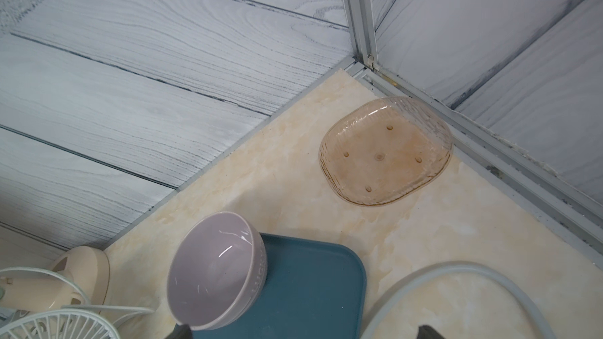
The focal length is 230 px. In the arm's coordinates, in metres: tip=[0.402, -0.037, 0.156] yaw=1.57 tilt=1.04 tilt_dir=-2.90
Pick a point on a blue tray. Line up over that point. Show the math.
Blue tray: pixel (301, 299)
Going straight down, the gripper lands at: (363, 331)
Gap right in the image: about -0.064 m
Gap up in the image: about 0.028 m
Image right, in the arm's axes = (cos(yaw), sin(yaw)) = (cos(1.57), sin(1.57)) = (0.001, 1.000)
Image up, in the arm's axes = (-sin(yaw), cos(yaw)) = (-1.000, 0.001)
Move = gap right * image right + gap up * image up = -0.064 * (0.001, 1.000) + 0.028 * (-1.000, 0.001) = (-0.028, -0.064) m
New position = tip + move = (0.402, -0.037) + (-0.028, -0.064) = (0.374, -0.101) m
Length of the move = sqrt((-0.028)^2 + (-0.064)^2) = 0.070 m
Lined up before the move (within 0.02 m)? 0.070 >= 0.02, so no
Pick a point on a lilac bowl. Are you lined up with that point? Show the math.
Lilac bowl: pixel (214, 268)
Going straight down, the gripper lands at: (363, 331)
Gap right in the image: about -0.171 m
Gap up in the image: about 0.063 m
Image right, in the arm's axes = (cos(yaw), sin(yaw)) = (cos(1.57), sin(1.57)) = (0.001, 1.000)
Image up, in the arm's axes = (-sin(yaw), cos(yaw)) = (-1.000, 0.001)
Move = gap right * image right + gap up * image up = -0.171 * (0.001, 1.000) + 0.063 * (-1.000, 0.001) = (-0.063, -0.171) m
New position = tip + move = (0.402, -0.037) + (-0.063, -0.171) = (0.339, -0.208) m
Length of the move = sqrt((-0.063)^2 + (-0.171)^2) = 0.182 m
Lined up (within 0.02 m)? 0.182 >= 0.02, so no
